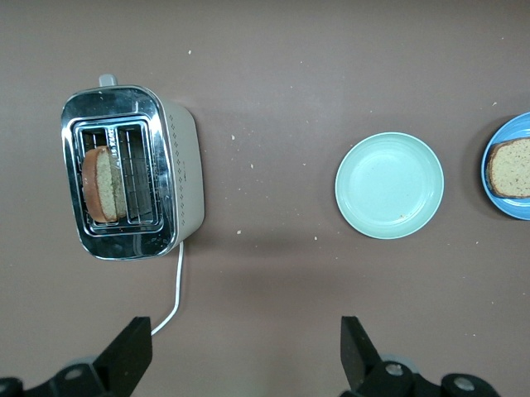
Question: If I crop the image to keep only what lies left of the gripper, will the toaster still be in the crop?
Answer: yes

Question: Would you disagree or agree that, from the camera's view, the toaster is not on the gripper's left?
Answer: disagree

